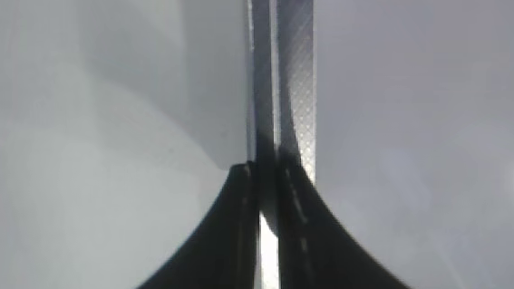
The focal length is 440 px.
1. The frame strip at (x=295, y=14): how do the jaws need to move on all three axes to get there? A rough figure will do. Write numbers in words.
Right: one centimetre / up: five centimetres / forward: zero centimetres.
